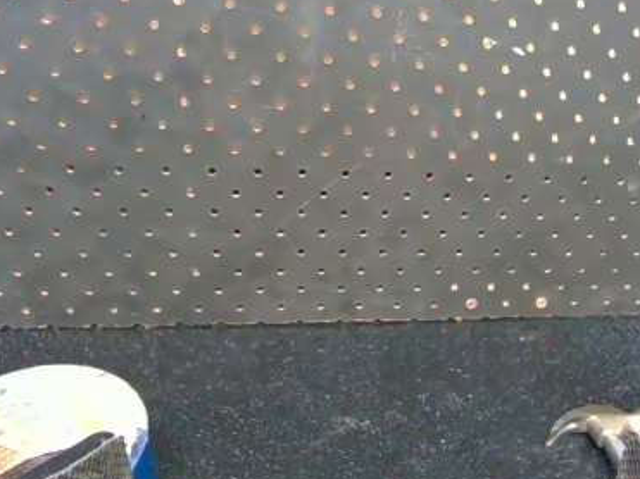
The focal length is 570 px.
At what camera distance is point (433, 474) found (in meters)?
0.270

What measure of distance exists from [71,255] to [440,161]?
0.227 m

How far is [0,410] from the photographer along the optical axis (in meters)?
0.260

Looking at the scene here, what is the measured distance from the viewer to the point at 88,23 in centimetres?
30.3

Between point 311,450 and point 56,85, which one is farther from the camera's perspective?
point 56,85

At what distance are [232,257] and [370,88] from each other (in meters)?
0.131

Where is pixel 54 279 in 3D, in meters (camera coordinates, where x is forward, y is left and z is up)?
(0.357, 0.159, -0.025)

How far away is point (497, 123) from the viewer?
327mm

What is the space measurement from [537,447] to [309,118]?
8.60 inches

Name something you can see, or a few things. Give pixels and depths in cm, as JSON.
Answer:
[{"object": "pegboard", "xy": [344, 142], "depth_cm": 32.9}]

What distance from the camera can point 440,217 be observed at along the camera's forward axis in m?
0.349

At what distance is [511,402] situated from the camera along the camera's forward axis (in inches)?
12.30

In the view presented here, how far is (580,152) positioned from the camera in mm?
335

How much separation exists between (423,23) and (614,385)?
9.49 inches

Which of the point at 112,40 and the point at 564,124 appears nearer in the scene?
the point at 112,40

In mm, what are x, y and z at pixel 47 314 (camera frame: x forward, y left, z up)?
(366, 168, -47)

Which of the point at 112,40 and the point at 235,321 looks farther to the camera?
the point at 235,321

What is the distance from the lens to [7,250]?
0.349 m
